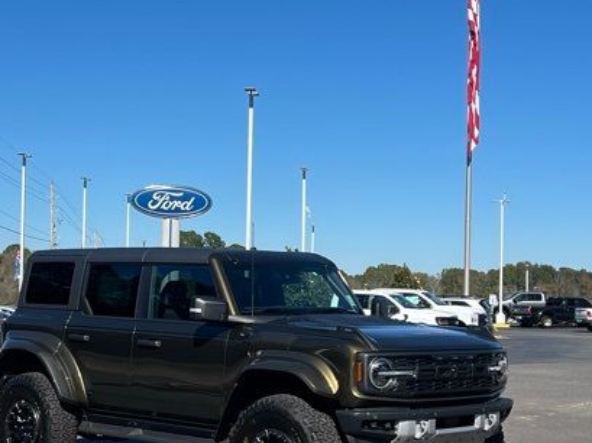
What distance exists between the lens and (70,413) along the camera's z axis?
8.76 meters

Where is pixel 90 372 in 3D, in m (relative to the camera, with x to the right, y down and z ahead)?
(-1.85, 1.36, 8.60)

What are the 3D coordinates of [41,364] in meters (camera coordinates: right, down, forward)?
(-2.41, 1.35, 9.02)

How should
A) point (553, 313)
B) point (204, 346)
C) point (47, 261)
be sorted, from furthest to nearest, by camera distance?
point (553, 313), point (47, 261), point (204, 346)

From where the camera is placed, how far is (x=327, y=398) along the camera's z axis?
7.02 m

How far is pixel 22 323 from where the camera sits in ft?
30.4

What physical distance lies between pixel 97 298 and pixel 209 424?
1.84 m

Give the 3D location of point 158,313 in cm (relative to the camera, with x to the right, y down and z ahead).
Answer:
(-120, 80, 839)

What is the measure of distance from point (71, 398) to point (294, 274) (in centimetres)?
230

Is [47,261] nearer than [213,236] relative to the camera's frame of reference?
Yes

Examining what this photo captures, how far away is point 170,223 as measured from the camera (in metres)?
25.2

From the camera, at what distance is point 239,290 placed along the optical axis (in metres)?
8.05

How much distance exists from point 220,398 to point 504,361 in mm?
2318

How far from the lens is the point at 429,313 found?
119 ft

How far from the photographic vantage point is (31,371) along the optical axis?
9.29m

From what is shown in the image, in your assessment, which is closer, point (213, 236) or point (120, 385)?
point (120, 385)

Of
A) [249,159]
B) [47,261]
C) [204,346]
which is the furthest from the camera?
[249,159]

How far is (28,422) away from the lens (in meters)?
8.92

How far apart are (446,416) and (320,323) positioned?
1.18 metres

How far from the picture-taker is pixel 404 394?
7.02 metres

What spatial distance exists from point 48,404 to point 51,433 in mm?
270

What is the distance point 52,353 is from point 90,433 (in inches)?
33.3
